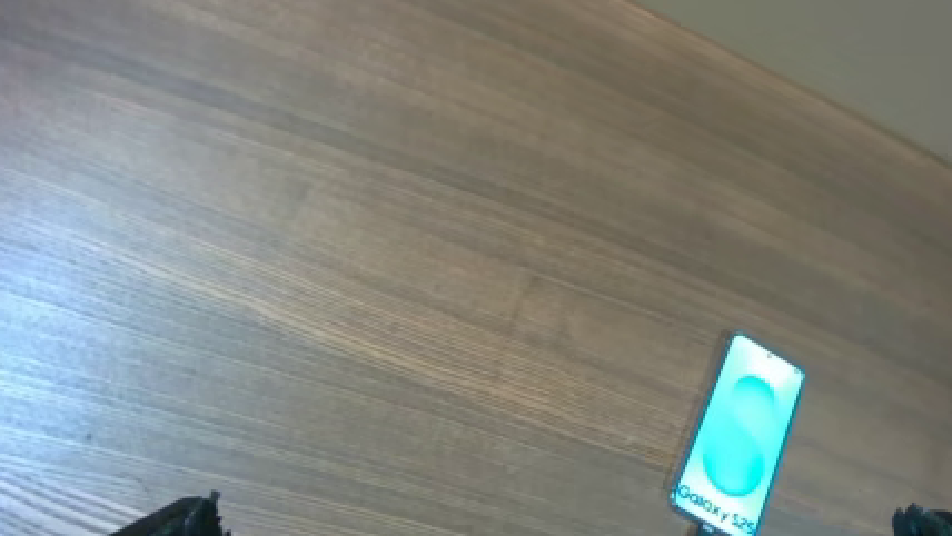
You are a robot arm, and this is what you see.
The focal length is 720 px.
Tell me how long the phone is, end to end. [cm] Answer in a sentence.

The object referred to as the phone is roughly 14.4 centimeters long.

